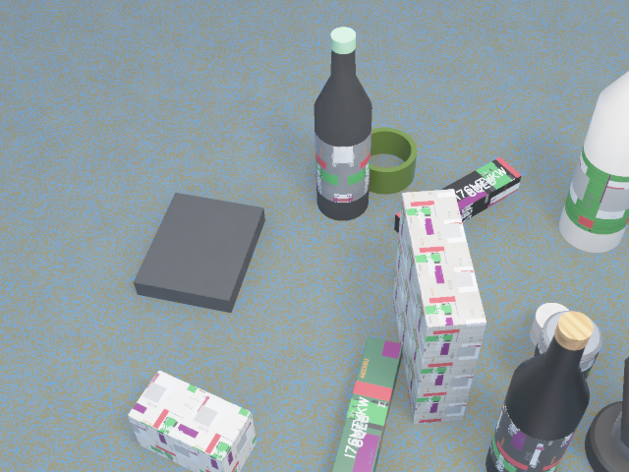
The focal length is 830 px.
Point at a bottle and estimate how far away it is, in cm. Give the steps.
Position in the image: (343, 135)
Edge pixels: (314, 124), (371, 124)
Size in pixels = 371 − 314 = 57 px
Real size ≈ 7.3 cm
Depth = focal length × real size ÷ size in pixels = 830 × 7.3 ÷ 57 = 106.3 cm
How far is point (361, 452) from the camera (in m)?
0.94
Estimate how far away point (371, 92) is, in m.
1.38
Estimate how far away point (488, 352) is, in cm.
106.3
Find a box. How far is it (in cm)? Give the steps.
Position in the image: (193, 426)
Edge pixels: (136, 402), (249, 454)
Size in pixels = √((249 − 136)² + (454 − 402)²) = 124 px
Real size ≈ 14.3 cm
Depth = focal length × real size ÷ size in pixels = 830 × 14.3 ÷ 124 = 95.7 cm
